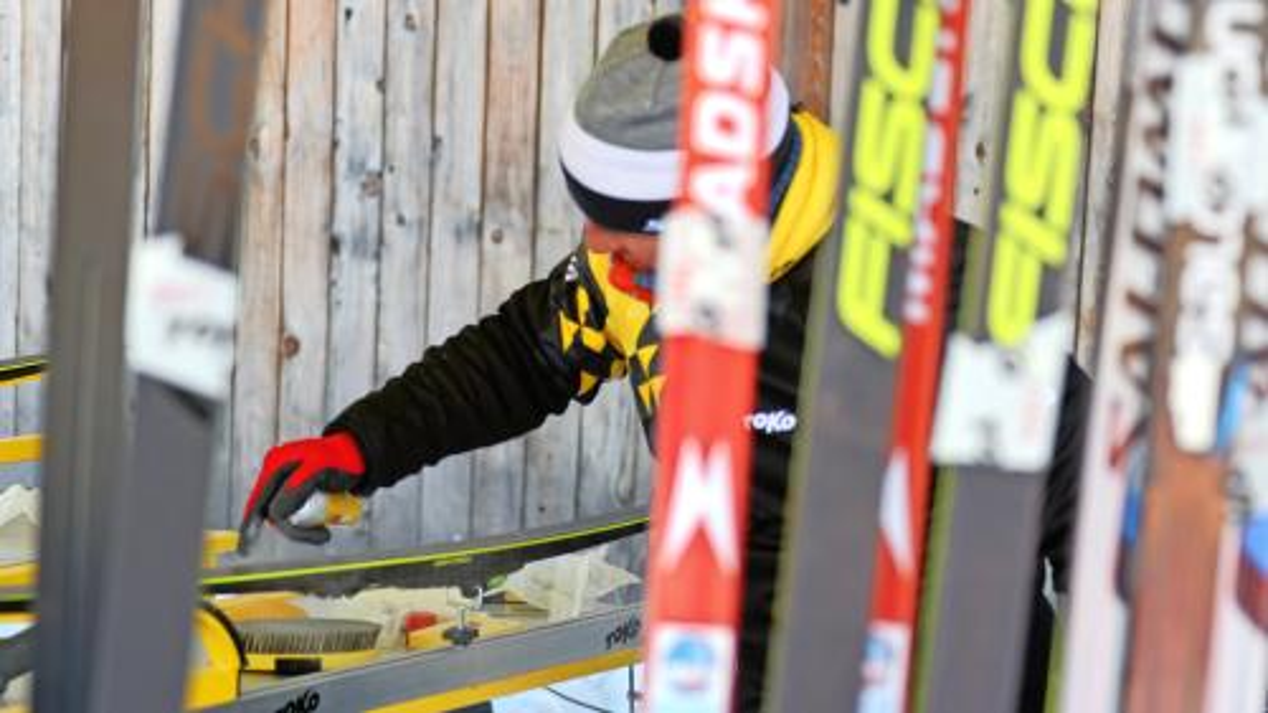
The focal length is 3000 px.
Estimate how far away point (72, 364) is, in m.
2.337
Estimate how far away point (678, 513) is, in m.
2.263
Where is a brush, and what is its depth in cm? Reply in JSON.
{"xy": [305, 645], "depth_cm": 362.3}
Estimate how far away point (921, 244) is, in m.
2.311
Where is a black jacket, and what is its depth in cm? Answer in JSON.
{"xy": [625, 343], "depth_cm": 334.0}
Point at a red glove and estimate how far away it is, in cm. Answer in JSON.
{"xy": [300, 485], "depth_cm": 331.3}
